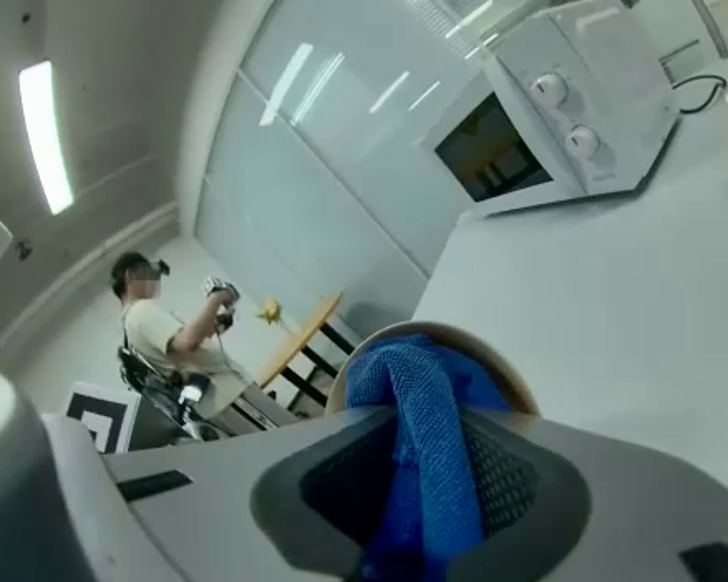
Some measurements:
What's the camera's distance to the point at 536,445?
5.5 centimeters.

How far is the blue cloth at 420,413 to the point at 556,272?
26.7 centimeters.

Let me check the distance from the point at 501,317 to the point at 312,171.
162.2 centimeters.

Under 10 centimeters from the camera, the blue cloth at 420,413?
Yes.

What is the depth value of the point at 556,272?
23.8 centimeters.

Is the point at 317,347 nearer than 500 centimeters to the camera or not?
Yes.

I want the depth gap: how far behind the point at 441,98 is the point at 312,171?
61.7 centimeters.

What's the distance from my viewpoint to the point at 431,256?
152.9 centimeters.

